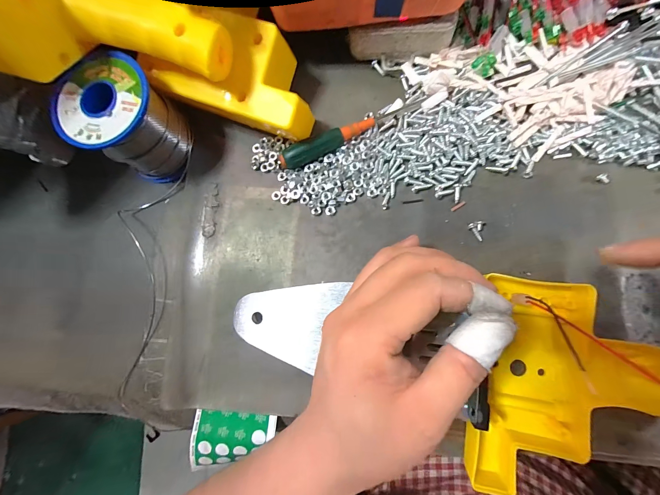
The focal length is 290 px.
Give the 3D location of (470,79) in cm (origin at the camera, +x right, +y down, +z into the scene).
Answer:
(10.3, -12.3, 20.9)

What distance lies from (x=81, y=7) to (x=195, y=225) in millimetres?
140

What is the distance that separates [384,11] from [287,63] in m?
0.07

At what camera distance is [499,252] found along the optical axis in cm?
20.1

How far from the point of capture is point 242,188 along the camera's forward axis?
0.752 ft

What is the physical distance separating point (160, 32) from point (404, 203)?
185 mm

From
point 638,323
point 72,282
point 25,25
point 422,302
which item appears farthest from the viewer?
point 72,282

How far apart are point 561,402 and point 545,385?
0.01 metres

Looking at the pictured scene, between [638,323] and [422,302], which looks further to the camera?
[638,323]

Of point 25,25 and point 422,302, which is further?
point 25,25

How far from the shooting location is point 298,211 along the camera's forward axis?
219mm

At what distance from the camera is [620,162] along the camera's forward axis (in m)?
0.20

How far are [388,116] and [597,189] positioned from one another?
6.01 inches

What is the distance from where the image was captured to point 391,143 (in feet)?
0.70

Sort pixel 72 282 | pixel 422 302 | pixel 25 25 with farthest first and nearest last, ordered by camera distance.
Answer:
pixel 72 282
pixel 25 25
pixel 422 302

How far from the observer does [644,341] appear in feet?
0.60

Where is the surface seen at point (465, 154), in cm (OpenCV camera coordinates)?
(9.9, -6.8, 20.8)

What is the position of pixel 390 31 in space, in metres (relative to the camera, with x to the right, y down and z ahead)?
(0.042, -0.150, 0.198)

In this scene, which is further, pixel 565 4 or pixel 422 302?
pixel 565 4

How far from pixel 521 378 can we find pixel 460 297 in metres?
0.11

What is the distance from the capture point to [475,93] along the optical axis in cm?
21.1

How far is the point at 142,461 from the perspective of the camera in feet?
3.15

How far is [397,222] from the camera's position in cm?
21.2
